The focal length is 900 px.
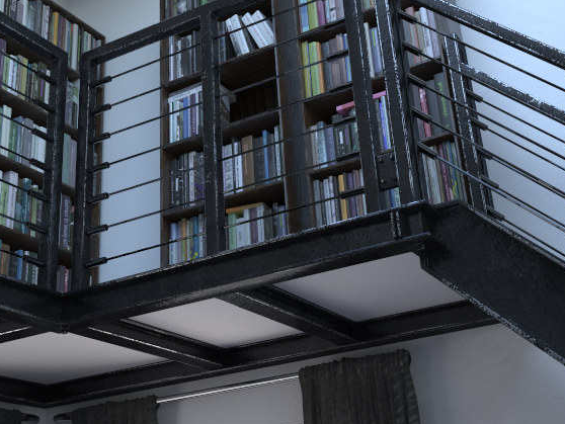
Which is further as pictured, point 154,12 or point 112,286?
point 154,12

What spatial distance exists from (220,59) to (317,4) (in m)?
0.47

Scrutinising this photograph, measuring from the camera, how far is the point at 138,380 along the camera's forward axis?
3563mm

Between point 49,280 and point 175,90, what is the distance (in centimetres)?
127

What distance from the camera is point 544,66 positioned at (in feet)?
10.3

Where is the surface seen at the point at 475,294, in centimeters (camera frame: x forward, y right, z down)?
(213, 45, 19)

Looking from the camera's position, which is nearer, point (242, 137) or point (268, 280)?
point (268, 280)

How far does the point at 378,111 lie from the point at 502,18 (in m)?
0.62

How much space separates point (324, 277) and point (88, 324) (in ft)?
2.30

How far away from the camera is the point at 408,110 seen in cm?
235

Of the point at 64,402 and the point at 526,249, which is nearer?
the point at 526,249

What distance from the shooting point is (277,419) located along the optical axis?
327 centimetres

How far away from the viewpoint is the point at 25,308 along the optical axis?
2562 millimetres

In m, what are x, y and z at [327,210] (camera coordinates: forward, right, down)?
(3.10, 0.16, 0.00)

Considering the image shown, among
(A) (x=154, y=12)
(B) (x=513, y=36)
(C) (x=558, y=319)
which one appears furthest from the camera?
(A) (x=154, y=12)

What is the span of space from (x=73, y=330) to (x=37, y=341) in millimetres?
463

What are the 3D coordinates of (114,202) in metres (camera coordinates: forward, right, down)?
(3.99, -0.74, -0.04)

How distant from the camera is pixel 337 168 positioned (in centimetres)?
312

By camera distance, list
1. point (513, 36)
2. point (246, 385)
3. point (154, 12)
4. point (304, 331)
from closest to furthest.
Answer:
point (513, 36) → point (304, 331) → point (246, 385) → point (154, 12)

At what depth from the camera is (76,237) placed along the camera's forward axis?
8.98 ft

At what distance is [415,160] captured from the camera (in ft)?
7.54

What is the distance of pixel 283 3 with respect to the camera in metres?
3.55

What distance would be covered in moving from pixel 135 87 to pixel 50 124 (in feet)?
4.35
